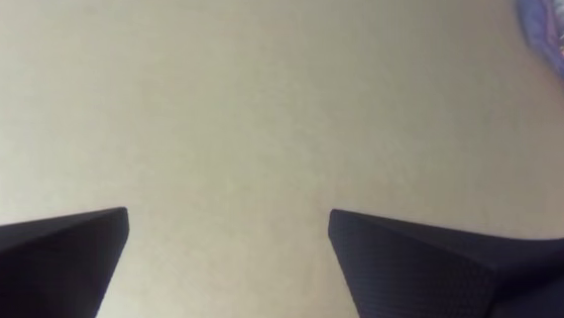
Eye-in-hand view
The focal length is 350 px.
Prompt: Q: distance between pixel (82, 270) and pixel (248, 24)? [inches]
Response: 12.7 in

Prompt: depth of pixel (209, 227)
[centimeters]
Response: 27.4 cm

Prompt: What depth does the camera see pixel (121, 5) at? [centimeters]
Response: 31.7 cm

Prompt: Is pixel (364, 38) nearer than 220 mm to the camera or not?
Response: no

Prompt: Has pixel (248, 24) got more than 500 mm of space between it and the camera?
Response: no

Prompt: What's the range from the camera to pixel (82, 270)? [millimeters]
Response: 73 mm

